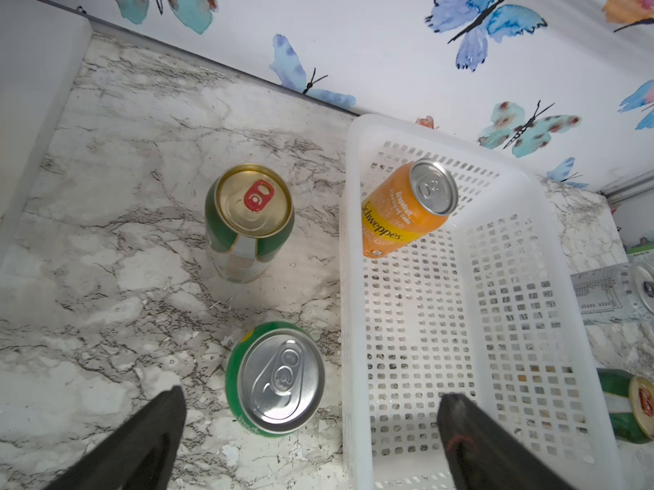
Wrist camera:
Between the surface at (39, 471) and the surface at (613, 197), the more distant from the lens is the surface at (613, 197).
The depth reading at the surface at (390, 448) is 282 millimetres.
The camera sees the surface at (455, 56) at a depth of 368 millimetres.
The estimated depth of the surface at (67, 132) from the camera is 255 millimetres.
